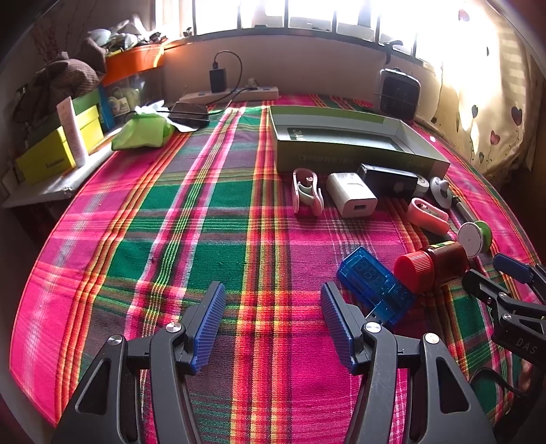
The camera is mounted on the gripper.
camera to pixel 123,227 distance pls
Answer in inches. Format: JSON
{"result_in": 6.3}
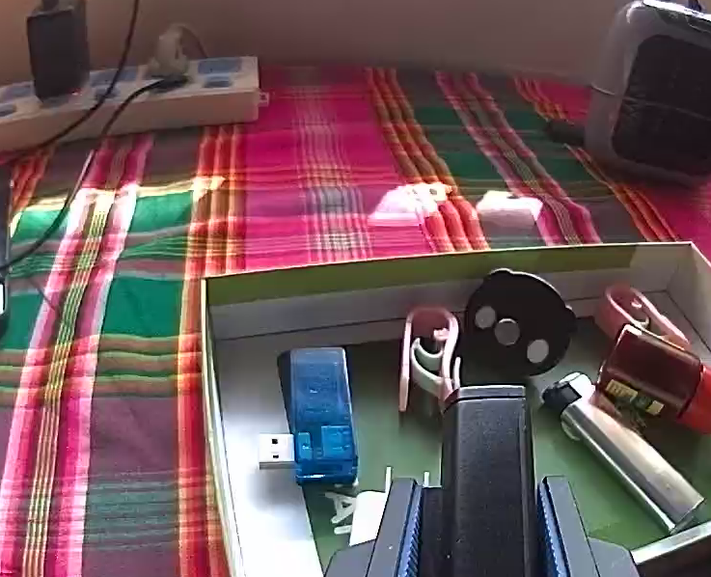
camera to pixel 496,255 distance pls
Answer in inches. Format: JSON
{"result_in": 9.9}
